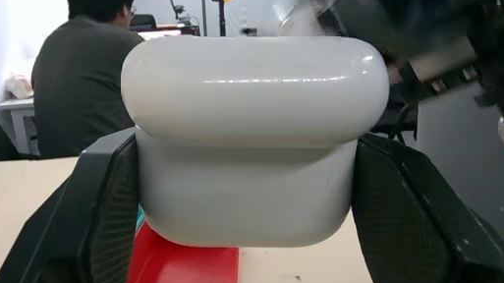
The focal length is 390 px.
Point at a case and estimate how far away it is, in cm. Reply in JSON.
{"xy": [245, 139], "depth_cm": 7.7}
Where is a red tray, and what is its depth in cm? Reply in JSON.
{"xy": [196, 272], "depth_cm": 34.2}
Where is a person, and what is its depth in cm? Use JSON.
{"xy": [87, 76], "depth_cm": 89.8}
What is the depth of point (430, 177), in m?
0.069
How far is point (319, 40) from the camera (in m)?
0.081
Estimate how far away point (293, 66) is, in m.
0.075
